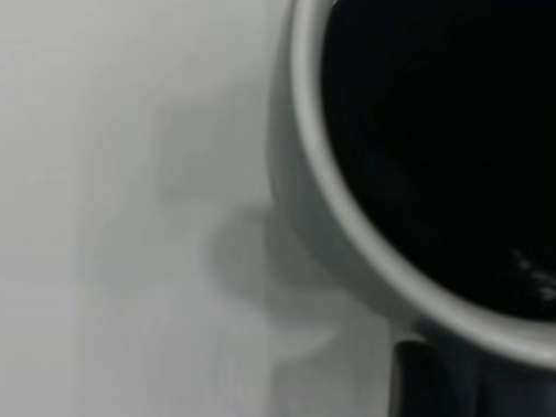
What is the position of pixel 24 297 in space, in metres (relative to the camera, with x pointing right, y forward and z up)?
(-0.074, 0.200, -0.026)

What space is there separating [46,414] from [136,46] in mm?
110

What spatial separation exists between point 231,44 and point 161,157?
3.8 centimetres

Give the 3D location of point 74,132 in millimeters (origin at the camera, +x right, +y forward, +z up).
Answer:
(-60, 201, 22)

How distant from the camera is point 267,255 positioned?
0.629 feet

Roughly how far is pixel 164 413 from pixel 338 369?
5.1 centimetres

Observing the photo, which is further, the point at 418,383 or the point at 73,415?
the point at 73,415

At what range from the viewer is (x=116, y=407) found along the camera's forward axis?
0.193m

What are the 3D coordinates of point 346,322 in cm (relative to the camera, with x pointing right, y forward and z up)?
(1.9, 18.9, -3.2)

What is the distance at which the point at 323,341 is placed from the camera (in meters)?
0.189

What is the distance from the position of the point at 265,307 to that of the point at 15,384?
77 millimetres

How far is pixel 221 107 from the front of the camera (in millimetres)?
198

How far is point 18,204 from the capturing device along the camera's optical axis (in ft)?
0.660

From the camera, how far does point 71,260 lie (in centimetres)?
19.7

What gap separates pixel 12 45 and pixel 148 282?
0.265 ft

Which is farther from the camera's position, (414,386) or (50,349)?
(50,349)

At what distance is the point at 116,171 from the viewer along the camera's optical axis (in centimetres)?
19.9

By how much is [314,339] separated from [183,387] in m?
0.040

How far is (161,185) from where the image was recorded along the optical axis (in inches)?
7.71

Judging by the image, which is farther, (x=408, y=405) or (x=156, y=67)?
(x=156, y=67)

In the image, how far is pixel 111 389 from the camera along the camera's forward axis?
19.4 cm
